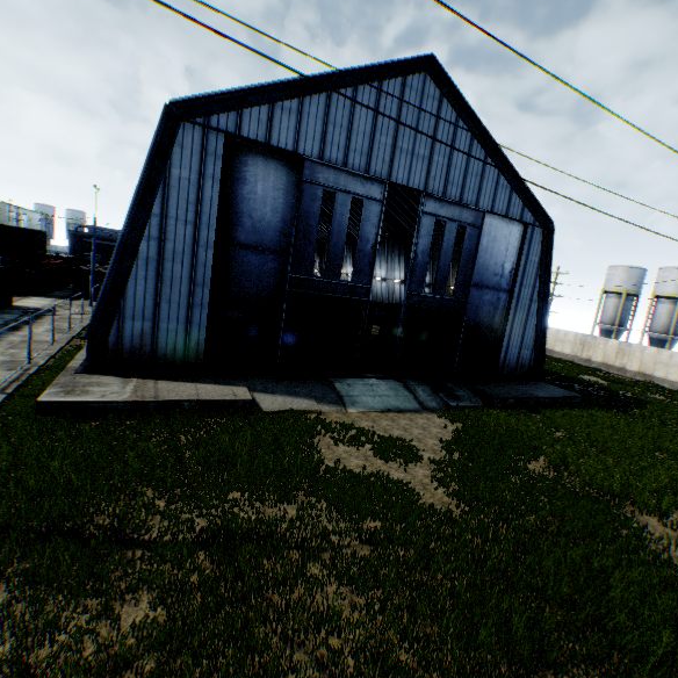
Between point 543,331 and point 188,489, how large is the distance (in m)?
25.1

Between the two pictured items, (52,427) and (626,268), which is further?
(626,268)

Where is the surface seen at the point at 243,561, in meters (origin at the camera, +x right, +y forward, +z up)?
(-1.89, 7.49, -4.40)

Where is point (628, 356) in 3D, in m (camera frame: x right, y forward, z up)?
(31.05, 38.82, -1.90)

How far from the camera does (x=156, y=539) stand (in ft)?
25.5

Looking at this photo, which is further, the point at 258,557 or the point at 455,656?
the point at 258,557

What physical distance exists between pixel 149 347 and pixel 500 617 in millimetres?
15426

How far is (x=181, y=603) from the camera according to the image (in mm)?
6651

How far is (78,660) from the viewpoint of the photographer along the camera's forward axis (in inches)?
210

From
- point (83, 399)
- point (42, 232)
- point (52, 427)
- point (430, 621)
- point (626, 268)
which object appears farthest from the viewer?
point (626, 268)

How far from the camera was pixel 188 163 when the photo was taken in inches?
609

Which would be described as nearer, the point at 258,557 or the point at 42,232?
the point at 258,557

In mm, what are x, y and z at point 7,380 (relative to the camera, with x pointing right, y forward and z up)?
(-12453, 14417, -1535)

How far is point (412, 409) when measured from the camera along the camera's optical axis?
61.5 ft

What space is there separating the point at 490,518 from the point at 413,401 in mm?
9448

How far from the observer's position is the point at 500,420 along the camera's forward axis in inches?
704

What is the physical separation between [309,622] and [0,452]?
895cm

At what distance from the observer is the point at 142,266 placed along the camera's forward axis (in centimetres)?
1559

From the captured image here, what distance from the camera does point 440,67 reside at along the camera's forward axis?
18.7 m

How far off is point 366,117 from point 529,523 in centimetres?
1819

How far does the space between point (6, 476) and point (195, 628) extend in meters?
6.25

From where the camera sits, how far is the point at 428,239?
20.7 metres

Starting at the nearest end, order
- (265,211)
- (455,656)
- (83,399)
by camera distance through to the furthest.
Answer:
(455,656), (83,399), (265,211)
